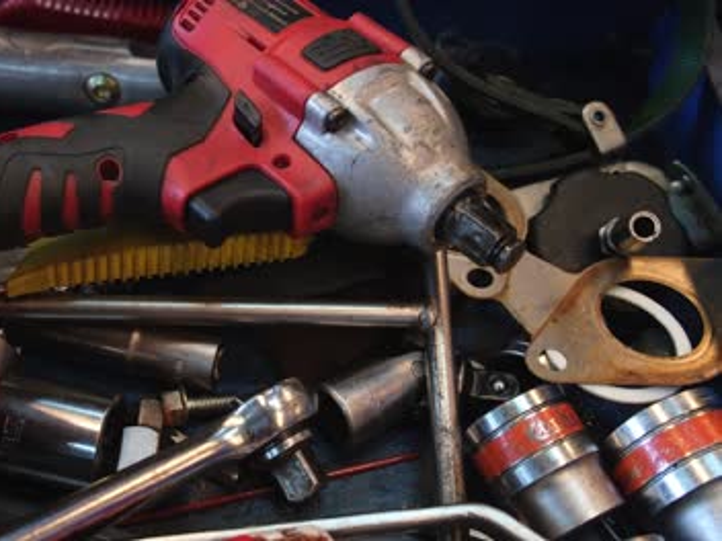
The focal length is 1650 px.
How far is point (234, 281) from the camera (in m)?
0.720
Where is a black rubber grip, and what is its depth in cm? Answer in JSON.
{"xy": [70, 156], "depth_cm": 65.7}
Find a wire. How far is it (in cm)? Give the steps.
Pixel: (263, 490)
Edges: (122, 523), (417, 455)
Size in pixels = √((417 − 122)² + (523 − 455)²) = 303 px
True size ≈ 12.4 cm
Distance = focal length × true size / size in pixels = 1650 × 12.4 / 303 = 67.5 cm
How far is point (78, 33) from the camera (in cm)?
79.0
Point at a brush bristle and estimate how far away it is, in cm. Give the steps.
Pixel: (140, 259)
Edges: (13, 273), (308, 244)
Size in pixels = √((308 − 13)² + (273 − 244)²) = 296 px
True size ≈ 12.4 cm
Distance = focal length × true size / size in pixels = 1650 × 12.4 / 296 = 69.1 cm
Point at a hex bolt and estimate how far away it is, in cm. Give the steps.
Pixel: (193, 406)
Edges: (163, 408), (241, 402)
Size in pixels = √((241 − 163)² + (408 − 402)²) = 78 px
True size ≈ 3.3 cm
Distance = focal length × true size / size in pixels = 1650 × 3.3 / 78 = 69.8 cm
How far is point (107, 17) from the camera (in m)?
0.787
